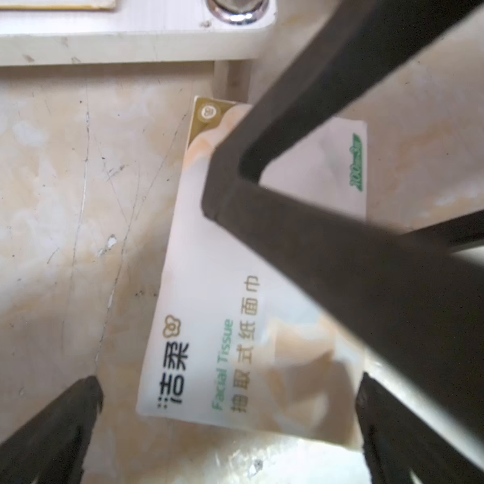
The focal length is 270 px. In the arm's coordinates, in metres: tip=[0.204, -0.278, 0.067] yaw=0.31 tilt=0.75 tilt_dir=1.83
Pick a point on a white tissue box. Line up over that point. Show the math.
White tissue box: pixel (209, 335)
Where the gripper would land: (223, 390)
Error right in the image: about -0.005 m
Error up in the image: about 0.018 m
Image right, in the arm's axes = (cos(yaw), sin(yaw)) = (cos(0.31), sin(0.31)) = (0.952, 0.305)
Image up, in the arm's axes = (-sin(yaw), cos(yaw)) = (-0.305, 0.952)
Move = error right * image right + error up * image up = -0.005 * (0.952, 0.305) + 0.018 * (-0.305, 0.952) = (-0.010, 0.016) m
Target = tip + move = (0.204, -0.278) + (-0.010, 0.016) = (0.194, -0.262) m
Length of the move = sqrt((-0.010)^2 + 0.016^2) = 0.019 m
Lined up before moving (within 0.02 m)? 0.019 < 0.02, so yes
